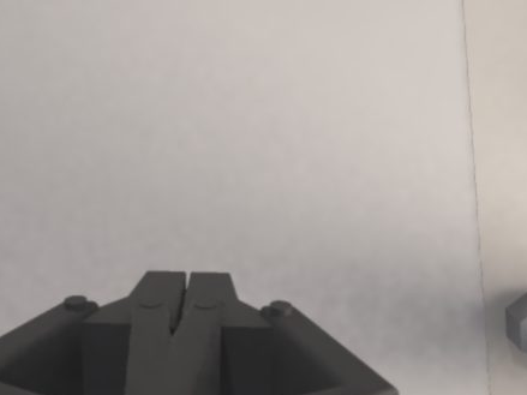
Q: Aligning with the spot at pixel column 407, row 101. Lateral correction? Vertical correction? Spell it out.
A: right by ten centimetres, up by four centimetres
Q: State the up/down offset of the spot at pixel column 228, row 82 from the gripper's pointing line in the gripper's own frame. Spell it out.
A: up by five centimetres
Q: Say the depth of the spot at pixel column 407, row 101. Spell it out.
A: twenty-nine centimetres
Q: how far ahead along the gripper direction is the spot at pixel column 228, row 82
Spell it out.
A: sixteen centimetres
